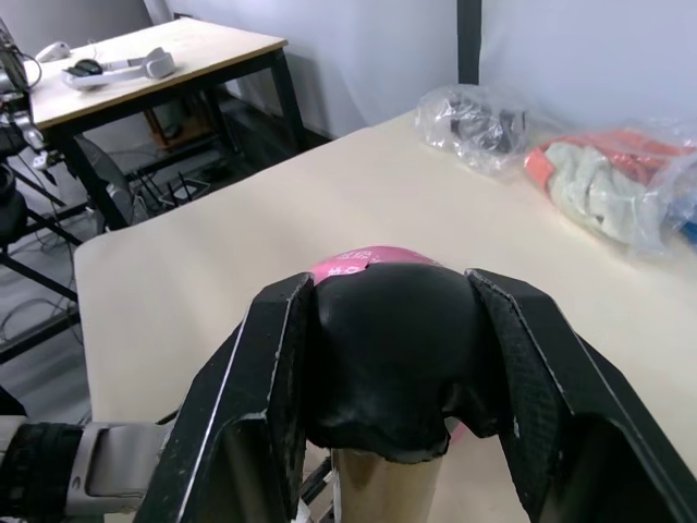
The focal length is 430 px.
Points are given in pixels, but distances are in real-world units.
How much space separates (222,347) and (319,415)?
0.020 meters

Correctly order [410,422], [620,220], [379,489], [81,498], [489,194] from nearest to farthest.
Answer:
1. [410,422]
2. [379,489]
3. [81,498]
4. [620,220]
5. [489,194]

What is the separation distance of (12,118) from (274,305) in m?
1.814

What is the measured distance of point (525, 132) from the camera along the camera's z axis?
2.156 feet

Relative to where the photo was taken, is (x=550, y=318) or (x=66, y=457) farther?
(x=66, y=457)

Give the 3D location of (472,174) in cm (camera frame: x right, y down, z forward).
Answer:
(19.3, -13.5, 67.7)

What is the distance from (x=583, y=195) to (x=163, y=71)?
4.126ft

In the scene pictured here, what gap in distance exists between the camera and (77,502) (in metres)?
0.281

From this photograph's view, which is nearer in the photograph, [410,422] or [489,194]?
[410,422]

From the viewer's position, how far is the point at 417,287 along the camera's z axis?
80 mm

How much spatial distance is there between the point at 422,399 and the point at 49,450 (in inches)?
13.01

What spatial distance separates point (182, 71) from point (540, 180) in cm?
117.2

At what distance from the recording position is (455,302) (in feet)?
0.261

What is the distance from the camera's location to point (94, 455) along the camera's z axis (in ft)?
0.964

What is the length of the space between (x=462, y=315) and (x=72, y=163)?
146.7 cm

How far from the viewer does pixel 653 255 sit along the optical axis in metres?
0.472

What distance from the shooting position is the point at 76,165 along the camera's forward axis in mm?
1249

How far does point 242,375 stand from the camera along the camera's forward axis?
0.062 m

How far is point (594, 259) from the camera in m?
0.489

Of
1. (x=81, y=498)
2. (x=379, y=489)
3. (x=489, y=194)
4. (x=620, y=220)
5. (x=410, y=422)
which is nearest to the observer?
(x=410, y=422)

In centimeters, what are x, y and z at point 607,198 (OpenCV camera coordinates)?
(29.5, -7.0, 48.7)

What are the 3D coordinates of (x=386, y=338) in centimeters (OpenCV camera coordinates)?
(0.6, 1.3, 7.3)

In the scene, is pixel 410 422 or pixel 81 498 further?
pixel 81 498
